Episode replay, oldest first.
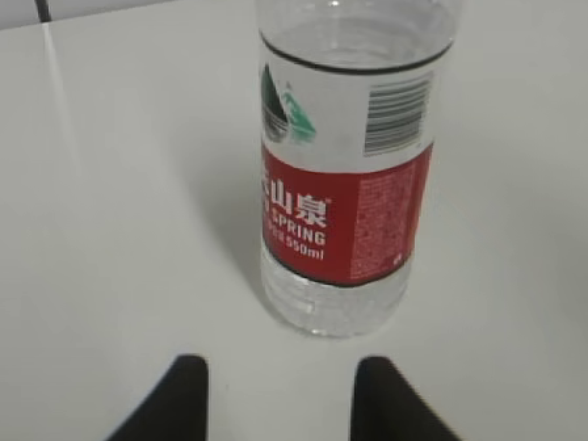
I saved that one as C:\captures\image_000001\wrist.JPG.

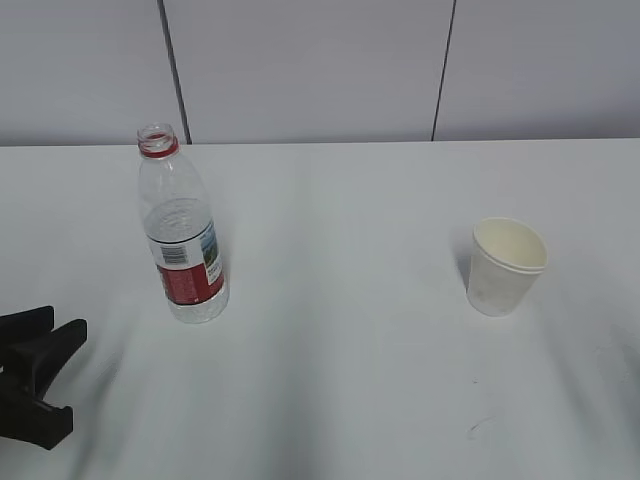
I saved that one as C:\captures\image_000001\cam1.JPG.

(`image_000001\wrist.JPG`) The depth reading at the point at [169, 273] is 29.1 centimeters.
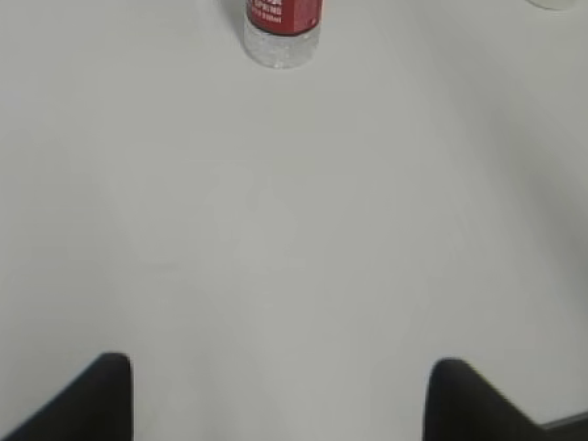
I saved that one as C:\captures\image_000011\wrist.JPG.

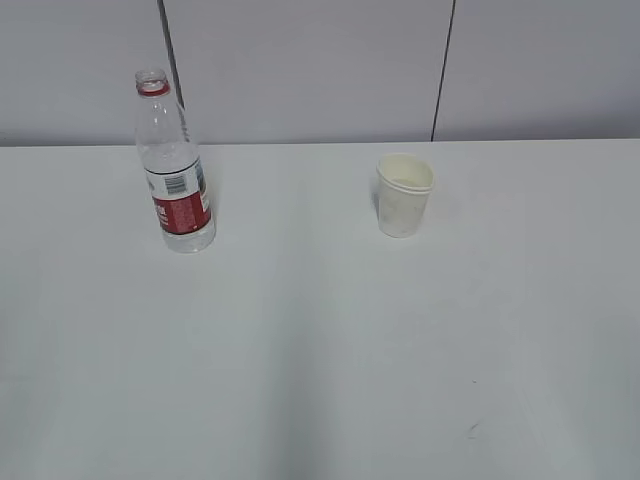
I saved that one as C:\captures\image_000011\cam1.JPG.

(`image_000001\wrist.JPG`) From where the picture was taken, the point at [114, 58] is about 43.5 centimeters away.
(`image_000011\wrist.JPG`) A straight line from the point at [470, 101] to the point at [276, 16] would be 14.2 centimeters long.
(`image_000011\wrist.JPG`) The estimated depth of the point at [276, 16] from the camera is 41.2 centimeters.
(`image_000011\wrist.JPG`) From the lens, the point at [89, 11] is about 48.4 centimeters away.
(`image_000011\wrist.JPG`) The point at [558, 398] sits 30.8 centimeters from the camera.
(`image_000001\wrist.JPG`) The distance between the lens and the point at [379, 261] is 23.7 centimeters.
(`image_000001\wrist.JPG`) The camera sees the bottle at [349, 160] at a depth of 20.6 centimeters.
